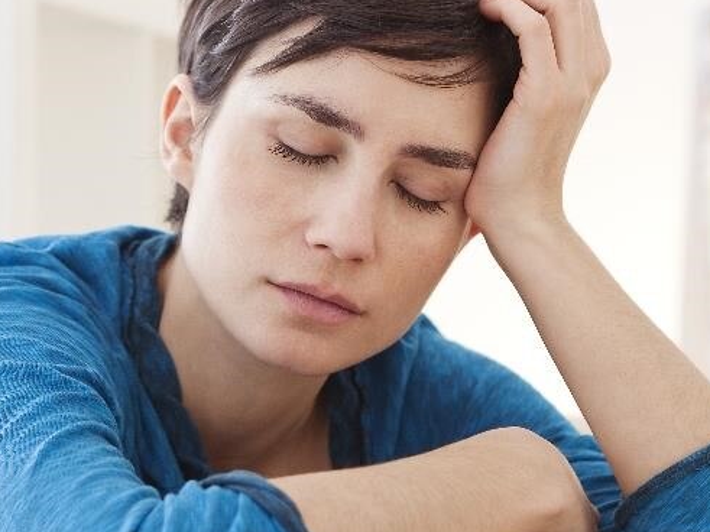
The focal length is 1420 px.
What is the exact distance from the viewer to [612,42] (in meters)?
4.51

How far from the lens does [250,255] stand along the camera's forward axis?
1.09 m

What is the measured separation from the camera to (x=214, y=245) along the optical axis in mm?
1118

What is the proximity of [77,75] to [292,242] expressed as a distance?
1282 mm

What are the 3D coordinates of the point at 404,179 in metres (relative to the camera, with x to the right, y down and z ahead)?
(0.04, -0.07, 1.11)

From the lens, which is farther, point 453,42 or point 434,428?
point 434,428

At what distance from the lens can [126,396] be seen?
1109 millimetres

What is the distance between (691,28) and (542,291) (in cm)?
352

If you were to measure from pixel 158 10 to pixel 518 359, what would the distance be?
2.46m

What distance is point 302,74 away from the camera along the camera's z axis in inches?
42.5

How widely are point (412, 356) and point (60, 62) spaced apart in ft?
3.52

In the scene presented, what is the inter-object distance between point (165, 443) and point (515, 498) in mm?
333

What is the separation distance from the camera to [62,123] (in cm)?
225

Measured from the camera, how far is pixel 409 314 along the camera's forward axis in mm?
1158

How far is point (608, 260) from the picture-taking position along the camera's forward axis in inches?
178

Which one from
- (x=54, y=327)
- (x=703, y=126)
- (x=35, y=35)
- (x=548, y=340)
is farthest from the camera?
(x=703, y=126)

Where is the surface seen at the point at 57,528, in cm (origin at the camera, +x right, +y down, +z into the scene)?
(-16, 14, 78)

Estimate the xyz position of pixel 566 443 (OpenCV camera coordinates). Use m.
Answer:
(0.19, 0.16, 1.31)

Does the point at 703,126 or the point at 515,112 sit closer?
the point at 515,112

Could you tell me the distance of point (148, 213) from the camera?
2.37 meters

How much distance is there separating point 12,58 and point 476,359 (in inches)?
32.5

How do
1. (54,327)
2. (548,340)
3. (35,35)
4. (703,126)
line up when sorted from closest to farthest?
(54,327) < (548,340) < (35,35) < (703,126)

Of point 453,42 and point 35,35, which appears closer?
point 453,42
